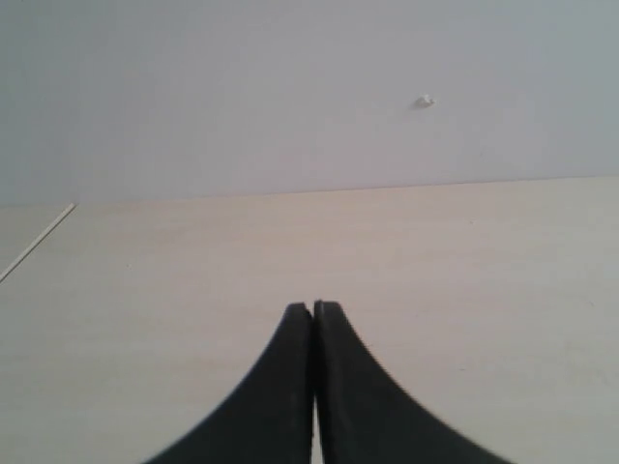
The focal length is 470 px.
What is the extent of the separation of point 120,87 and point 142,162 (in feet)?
0.37

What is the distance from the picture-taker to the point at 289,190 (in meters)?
0.73

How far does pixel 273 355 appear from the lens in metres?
0.09

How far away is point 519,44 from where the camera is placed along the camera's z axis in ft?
2.00

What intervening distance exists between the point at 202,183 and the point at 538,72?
1.611 ft

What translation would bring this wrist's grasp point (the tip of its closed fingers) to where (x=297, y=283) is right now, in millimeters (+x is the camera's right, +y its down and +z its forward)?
(-13, 47, 391)

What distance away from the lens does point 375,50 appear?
2.030ft

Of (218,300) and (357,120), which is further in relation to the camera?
(357,120)

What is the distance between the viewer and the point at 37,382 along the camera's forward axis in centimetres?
40.9

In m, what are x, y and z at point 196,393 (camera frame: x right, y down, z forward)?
(-0.089, 0.147, 0.385)

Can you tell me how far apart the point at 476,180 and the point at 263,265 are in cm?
35.6

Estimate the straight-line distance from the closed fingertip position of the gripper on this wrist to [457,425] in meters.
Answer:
0.27

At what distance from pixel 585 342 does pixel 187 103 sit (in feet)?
1.78

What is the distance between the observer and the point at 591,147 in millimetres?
677

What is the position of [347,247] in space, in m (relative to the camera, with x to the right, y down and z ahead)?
(0.048, 0.045, 0.569)

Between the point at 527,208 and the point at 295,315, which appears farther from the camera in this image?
the point at 527,208

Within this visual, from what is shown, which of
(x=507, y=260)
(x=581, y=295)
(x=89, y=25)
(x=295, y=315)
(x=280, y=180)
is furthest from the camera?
(x=280, y=180)

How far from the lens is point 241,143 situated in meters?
0.69

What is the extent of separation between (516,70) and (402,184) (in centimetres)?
21.3

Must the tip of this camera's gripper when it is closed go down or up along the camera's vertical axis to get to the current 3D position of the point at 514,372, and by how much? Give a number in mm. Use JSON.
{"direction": "down", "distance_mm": 96}

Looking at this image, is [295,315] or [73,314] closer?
[295,315]

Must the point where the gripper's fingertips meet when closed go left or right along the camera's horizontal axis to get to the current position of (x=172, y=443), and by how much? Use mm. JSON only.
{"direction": "left", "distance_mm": 99}

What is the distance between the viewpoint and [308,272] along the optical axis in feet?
1.73

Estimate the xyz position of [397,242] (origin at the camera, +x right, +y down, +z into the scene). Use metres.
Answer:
(0.109, 0.038, 0.574)

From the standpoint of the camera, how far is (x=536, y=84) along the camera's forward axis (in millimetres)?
635

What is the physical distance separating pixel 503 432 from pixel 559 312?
155 millimetres

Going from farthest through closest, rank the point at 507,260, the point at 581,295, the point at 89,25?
the point at 89,25, the point at 507,260, the point at 581,295
